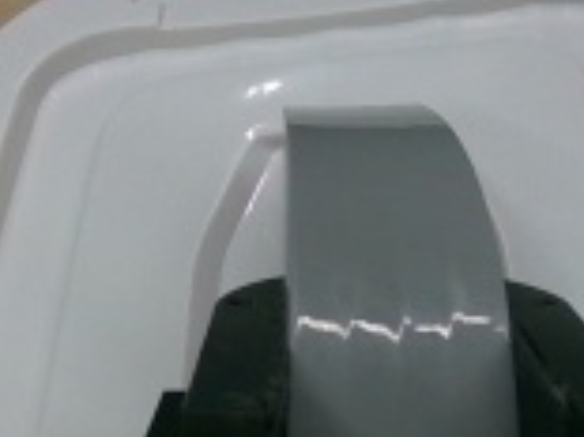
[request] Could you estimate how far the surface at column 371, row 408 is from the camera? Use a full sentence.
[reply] In this image, the depth of the surface at column 371, row 408 is roughly 83 mm.
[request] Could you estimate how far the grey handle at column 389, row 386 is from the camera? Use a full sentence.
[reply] In this image, the depth of the grey handle at column 389, row 386 is roughly 84 mm.
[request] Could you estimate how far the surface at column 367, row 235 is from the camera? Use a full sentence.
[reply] In this image, the depth of the surface at column 367, row 235 is roughly 97 mm.
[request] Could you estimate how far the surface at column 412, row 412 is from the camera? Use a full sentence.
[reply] In this image, the depth of the surface at column 412, row 412 is roughly 83 mm.
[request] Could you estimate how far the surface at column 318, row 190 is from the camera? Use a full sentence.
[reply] In this image, the depth of the surface at column 318, row 190 is roughly 108 mm.
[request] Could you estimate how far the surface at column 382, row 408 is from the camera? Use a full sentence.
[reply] In this image, the depth of the surface at column 382, row 408 is roughly 83 mm.
